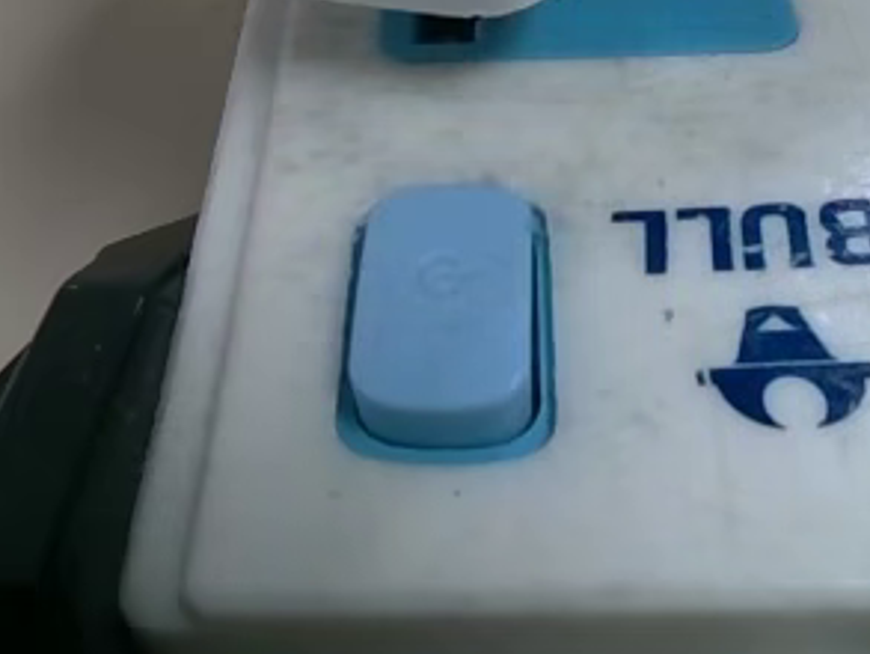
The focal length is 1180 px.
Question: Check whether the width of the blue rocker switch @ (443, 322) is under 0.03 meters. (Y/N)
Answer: Y

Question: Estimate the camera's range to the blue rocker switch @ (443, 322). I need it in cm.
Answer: about 6.6 centimeters

